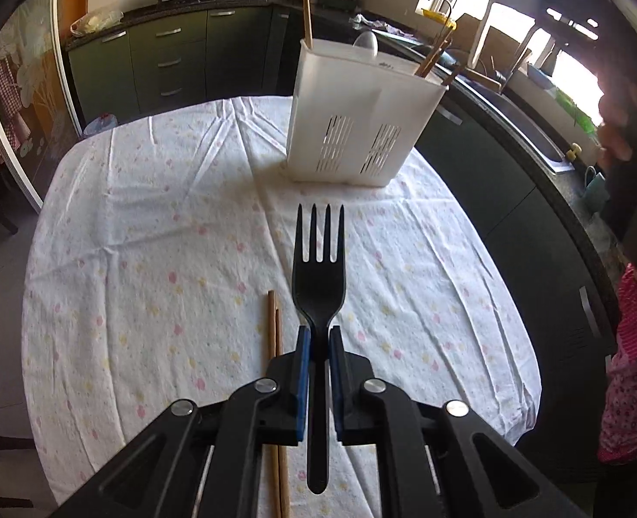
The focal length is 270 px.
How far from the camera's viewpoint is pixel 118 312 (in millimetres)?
190

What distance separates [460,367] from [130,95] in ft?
6.595

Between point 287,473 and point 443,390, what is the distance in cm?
16.3

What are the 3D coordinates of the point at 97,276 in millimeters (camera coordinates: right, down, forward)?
(-222, 15, 199)

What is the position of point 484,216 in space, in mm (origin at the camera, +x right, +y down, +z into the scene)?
(420, -111, 576)

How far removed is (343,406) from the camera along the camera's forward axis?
71 millimetres

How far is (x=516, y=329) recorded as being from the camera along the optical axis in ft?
0.886

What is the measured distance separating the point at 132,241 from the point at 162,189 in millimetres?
77

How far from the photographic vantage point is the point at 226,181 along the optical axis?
28.9cm

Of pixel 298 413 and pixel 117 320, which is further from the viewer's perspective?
pixel 117 320

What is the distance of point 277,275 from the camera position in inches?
9.54

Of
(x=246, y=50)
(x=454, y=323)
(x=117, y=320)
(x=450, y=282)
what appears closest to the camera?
(x=117, y=320)

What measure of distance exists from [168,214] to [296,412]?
25.8 cm

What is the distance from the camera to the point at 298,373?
0.083 meters

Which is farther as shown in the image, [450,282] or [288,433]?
[450,282]

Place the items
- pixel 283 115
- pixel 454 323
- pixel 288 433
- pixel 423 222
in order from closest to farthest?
pixel 288 433
pixel 454 323
pixel 423 222
pixel 283 115

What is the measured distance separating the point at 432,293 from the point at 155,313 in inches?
10.85

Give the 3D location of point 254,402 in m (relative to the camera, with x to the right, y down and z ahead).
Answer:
(-0.019, 0.041, 0.068)

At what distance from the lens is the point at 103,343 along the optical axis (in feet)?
0.562

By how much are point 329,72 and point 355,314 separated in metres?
0.218

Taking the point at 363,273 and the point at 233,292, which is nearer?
the point at 233,292

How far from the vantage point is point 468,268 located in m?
0.301

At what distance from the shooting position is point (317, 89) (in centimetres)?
20.2
